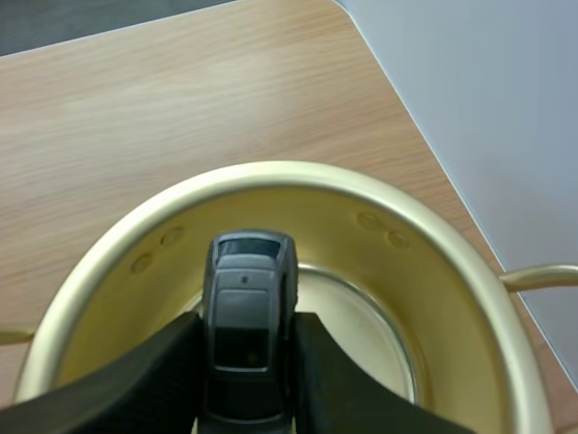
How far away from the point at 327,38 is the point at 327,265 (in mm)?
178

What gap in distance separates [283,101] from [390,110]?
7.0 cm

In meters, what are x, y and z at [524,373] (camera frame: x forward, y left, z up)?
(0.119, -0.071, -0.047)

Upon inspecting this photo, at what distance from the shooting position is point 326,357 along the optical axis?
3.32 inches

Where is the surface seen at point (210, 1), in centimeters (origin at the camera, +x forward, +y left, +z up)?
(141.4, 27.8, 75.9)

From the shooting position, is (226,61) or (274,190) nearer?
(274,190)

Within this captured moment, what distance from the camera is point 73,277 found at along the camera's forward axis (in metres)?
0.139

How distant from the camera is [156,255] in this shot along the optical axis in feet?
0.530

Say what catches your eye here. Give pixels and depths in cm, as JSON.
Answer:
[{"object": "round gold metal pot", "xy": [463, 319], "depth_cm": 14.0}, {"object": "small dark-grey toy car", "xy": [248, 292], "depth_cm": 10.3}]

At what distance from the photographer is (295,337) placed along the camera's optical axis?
0.103 meters

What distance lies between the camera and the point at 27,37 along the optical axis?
52.07 inches

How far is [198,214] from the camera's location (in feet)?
0.522

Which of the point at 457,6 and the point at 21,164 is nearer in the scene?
the point at 457,6

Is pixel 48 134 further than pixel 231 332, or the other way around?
pixel 48 134

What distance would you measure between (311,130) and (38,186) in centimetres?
16.9

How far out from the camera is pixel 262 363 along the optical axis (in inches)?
3.94

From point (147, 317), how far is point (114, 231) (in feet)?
0.168

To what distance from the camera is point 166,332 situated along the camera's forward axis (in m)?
0.100
